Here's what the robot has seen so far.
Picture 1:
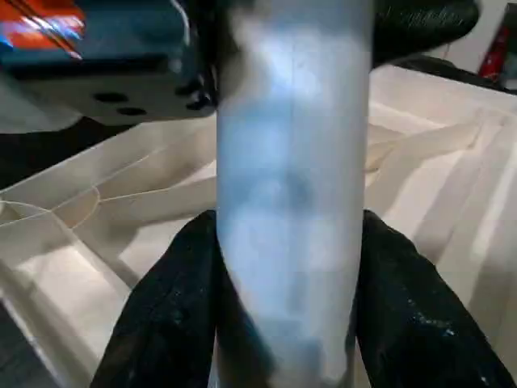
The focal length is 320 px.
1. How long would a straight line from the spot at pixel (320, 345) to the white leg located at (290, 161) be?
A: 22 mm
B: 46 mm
B
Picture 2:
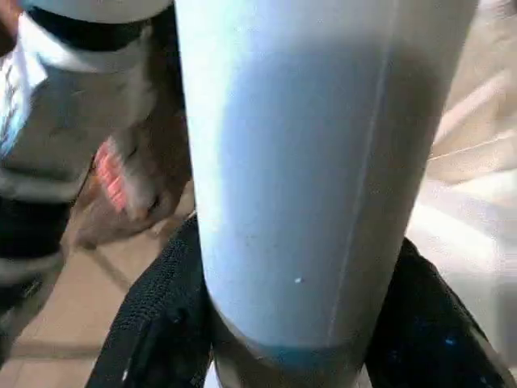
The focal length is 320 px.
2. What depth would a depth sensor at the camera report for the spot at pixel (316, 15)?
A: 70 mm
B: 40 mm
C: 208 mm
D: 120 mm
B
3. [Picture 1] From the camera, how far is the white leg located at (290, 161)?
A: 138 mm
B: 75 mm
B
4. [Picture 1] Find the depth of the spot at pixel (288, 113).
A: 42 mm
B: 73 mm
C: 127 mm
B
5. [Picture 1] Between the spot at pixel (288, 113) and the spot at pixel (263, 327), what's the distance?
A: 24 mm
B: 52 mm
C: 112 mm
B
